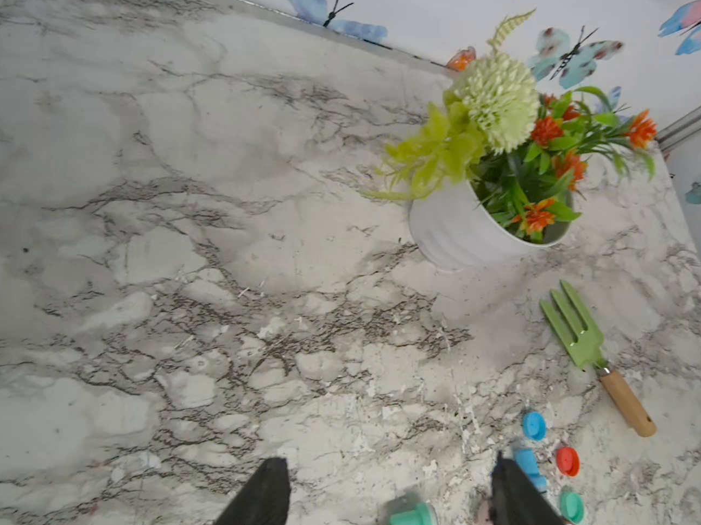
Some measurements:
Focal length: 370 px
In a mirror-image copy of this photo, is the teal stamp to the right or left of the blue cap located at (534, 426)?
=> Right
Is the strip of image to the left of the blue cap located at (534, 426) wider than the strip to its right?
=> Yes
Measuring how far the teal stamp is from the teal cap located at (571, 505), with the tape's end hooked on the teal stamp, which way does the tape run across the photo: right or left?
=> Right
Should an alarm that triggers when the red cap located at (568, 461) is left of the gripper in the camera view stay silent?
=> Yes
